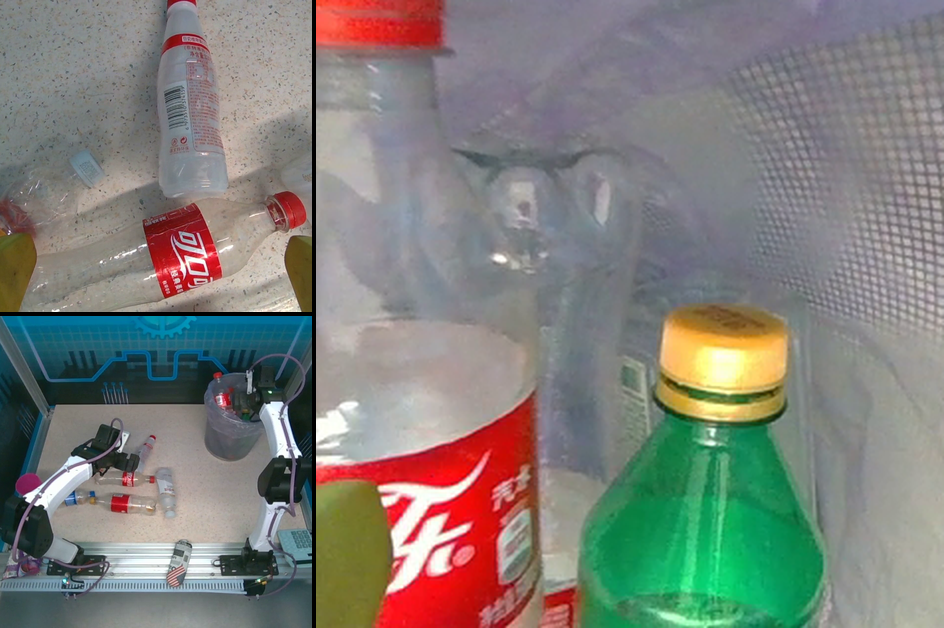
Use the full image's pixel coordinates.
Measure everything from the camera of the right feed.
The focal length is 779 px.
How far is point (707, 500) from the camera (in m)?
0.171
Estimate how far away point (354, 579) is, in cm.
8.5
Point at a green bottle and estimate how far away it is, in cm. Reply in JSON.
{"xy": [698, 571], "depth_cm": 16.6}
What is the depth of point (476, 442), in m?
0.139
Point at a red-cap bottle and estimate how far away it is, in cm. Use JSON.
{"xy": [364, 403], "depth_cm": 12.9}
